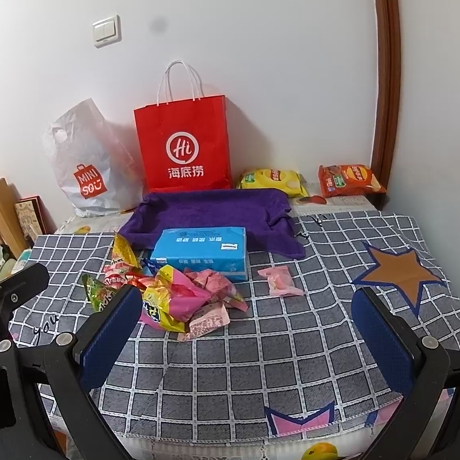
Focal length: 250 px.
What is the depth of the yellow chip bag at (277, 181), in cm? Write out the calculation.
Physical span: about 17.2 cm
Opposite edges: (241, 175), (303, 186)
Apparent span = sqrt((303 - 241)^2 + (186 - 175)^2) = 63 px
Distance = focal length * physical span / apparent span = 250 * 17.2 / 63 = 68.3 cm
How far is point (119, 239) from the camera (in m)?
0.422
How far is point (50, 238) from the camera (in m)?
0.490
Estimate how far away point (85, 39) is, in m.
0.475
